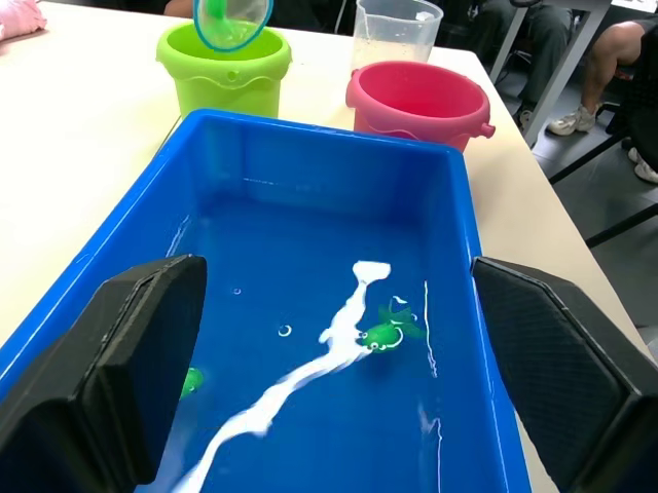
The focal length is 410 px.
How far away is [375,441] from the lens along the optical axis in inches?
7.46

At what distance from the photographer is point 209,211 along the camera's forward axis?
0.956 ft

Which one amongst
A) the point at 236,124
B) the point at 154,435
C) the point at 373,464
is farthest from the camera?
the point at 236,124

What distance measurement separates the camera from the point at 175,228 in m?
0.25

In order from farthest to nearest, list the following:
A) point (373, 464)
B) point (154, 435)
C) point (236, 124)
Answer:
point (236, 124) > point (373, 464) > point (154, 435)

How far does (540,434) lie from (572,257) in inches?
11.90

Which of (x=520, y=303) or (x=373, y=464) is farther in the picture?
(x=373, y=464)

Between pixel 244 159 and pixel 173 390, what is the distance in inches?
8.95

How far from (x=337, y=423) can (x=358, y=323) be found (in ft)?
0.19

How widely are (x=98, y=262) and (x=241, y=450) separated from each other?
0.345 feet

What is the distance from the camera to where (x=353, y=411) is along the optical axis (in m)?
0.20

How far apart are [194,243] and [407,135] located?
165 mm

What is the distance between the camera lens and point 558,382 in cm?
6.8

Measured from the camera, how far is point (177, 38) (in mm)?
345

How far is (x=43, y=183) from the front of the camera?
0.33 metres

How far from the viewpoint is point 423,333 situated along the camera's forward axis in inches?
9.01

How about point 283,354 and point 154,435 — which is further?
point 283,354

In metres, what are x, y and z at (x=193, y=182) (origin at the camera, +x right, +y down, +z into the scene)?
(-0.088, -0.043, 0.268)

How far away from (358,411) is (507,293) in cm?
13.6

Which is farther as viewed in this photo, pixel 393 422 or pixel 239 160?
pixel 239 160

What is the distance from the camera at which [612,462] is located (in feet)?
0.20

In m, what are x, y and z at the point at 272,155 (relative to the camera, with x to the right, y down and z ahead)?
(-0.037, -0.063, 0.280)

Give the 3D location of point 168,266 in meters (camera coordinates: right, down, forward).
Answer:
(-0.031, 0.004, 0.080)
